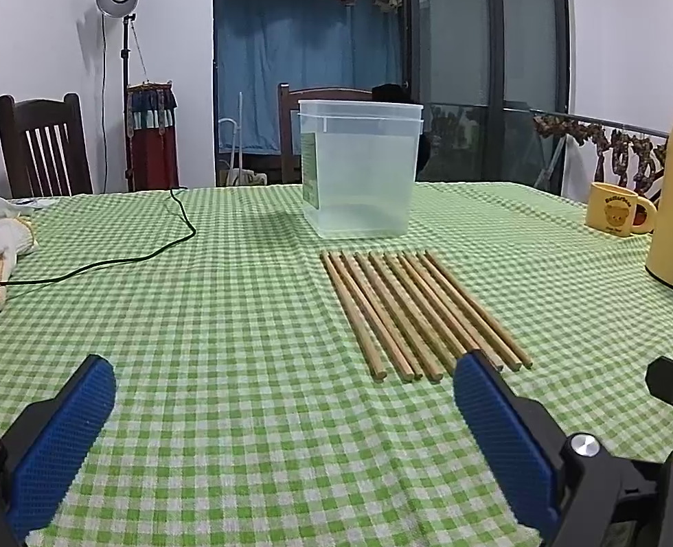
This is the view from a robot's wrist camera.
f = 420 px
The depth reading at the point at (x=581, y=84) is 2.38 m.
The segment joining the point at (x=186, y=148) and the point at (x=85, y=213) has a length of 1.44 m.
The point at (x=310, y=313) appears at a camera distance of 0.36 m.
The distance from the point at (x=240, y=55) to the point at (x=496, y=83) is 1.95 m.
